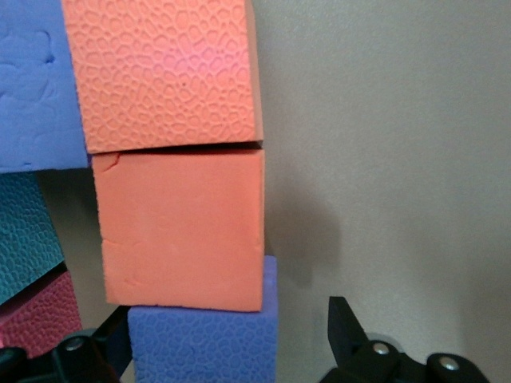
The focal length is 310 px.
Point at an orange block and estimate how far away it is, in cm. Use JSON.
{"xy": [181, 211], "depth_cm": 11.4}
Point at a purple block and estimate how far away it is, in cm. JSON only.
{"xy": [181, 345], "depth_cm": 12.4}
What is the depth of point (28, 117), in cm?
10.9
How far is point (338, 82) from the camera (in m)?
0.15
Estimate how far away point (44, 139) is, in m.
0.11
